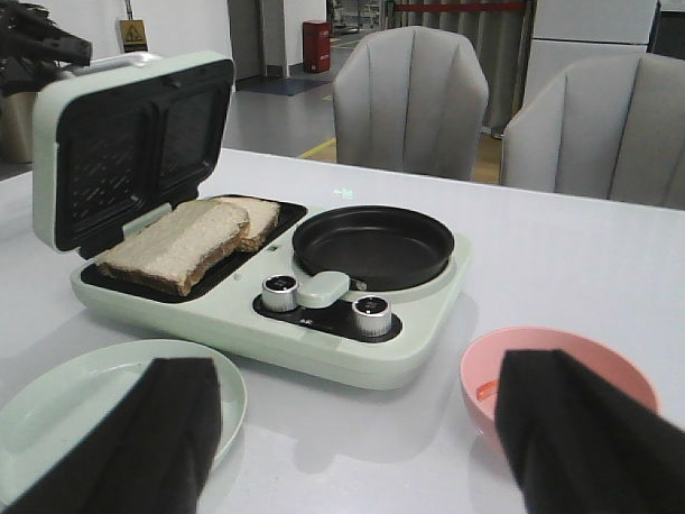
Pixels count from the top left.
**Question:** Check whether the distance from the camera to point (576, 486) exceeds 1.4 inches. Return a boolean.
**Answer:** true

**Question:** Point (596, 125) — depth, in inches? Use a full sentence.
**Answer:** Along the camera's viewing axis, point (596, 125) is 48.9 inches out.

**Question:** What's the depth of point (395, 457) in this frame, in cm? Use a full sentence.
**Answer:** The camera is separated from point (395, 457) by 41.0 centimeters.

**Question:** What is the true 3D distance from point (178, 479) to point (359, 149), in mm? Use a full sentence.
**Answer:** The estimated distance from point (359, 149) to point (178, 479) is 1789 millimeters.

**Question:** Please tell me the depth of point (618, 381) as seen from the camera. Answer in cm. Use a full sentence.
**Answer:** Measured from the camera, point (618, 381) is 41.5 centimeters away.

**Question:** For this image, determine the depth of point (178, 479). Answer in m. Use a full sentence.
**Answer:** The camera is separated from point (178, 479) by 0.080 meters.

